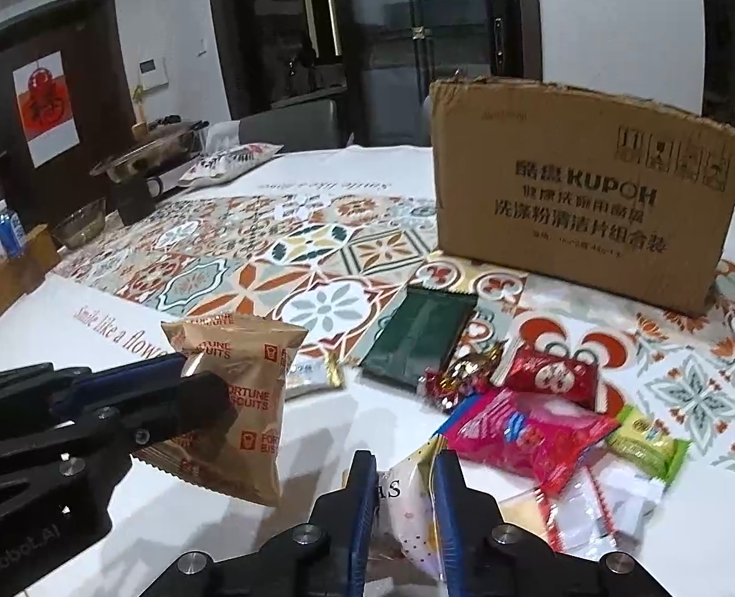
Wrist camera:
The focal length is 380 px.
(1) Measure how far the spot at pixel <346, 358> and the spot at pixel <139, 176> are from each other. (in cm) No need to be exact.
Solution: 73 cm.
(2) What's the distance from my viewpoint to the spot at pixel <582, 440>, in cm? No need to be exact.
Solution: 14 cm.
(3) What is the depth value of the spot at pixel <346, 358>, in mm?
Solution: 246 mm.
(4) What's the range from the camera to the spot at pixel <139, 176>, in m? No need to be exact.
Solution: 0.70 m.
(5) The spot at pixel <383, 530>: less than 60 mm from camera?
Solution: No.
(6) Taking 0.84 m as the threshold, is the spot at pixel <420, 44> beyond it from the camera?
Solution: Yes.
